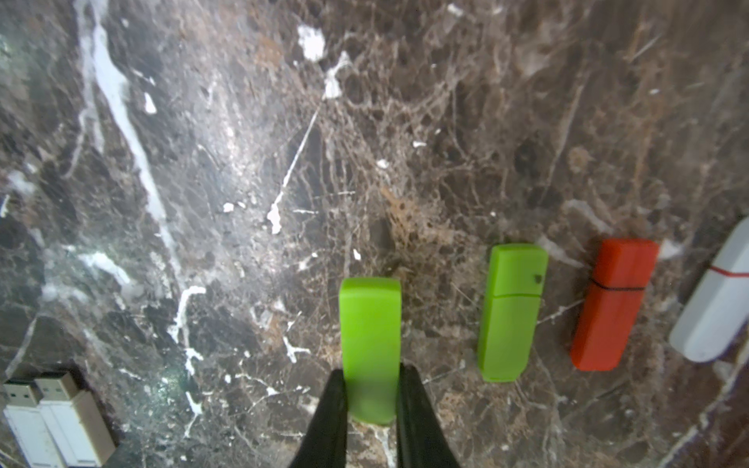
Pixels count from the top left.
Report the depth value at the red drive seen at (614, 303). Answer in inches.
It's roughly 4.0 in from the lens.
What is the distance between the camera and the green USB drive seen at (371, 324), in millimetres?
About 76 mm.
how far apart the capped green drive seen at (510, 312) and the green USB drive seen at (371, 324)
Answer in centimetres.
It's about 6.0 cm.
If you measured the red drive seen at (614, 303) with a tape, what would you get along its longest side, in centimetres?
Best guess, 5.5 cm.
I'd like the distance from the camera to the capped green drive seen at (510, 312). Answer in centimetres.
The depth is 10.2 cm.
